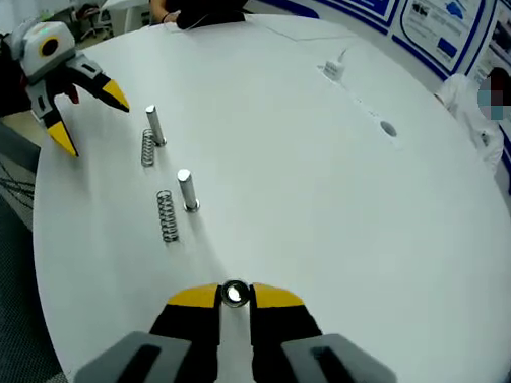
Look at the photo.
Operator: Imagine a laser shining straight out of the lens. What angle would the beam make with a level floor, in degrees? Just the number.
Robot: 59
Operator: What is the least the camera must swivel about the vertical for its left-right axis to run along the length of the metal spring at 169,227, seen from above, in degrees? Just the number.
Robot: 71
